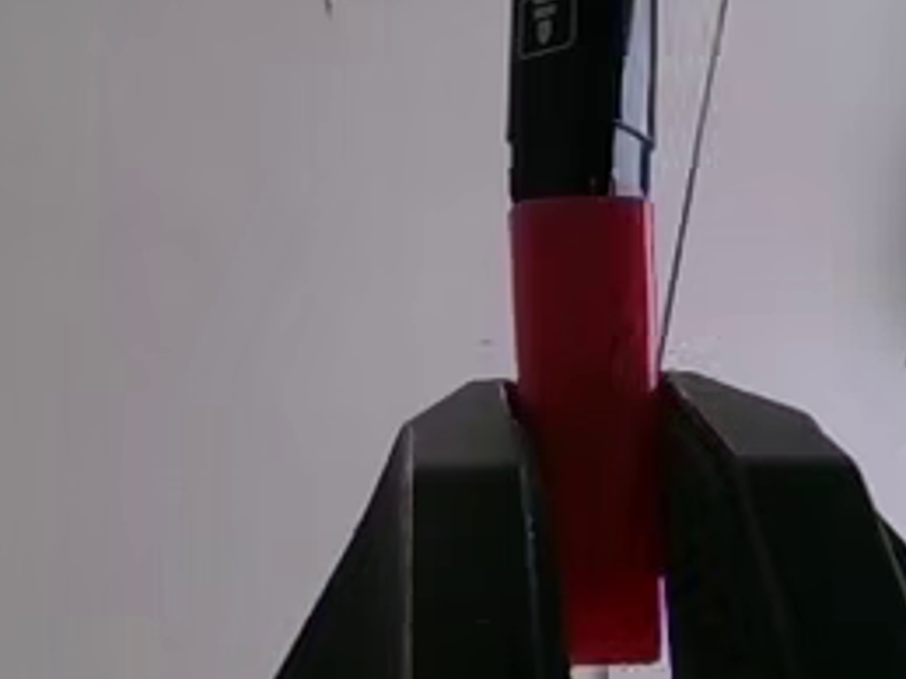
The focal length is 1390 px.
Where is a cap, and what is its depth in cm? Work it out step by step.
Position in the image: (585, 414)
Opposite edges: (581, 197), (592, 662)
Span in the image = √((592 − 581)² + (662 − 197)²) = 465 px
Real span ≈ 3.2 cm
Distance from the camera = focal length × real span / span in the image = 1390 × 3.2 / 465 = 9.6 cm
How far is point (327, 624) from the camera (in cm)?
7.2
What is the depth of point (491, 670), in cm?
6.6
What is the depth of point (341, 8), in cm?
20.6
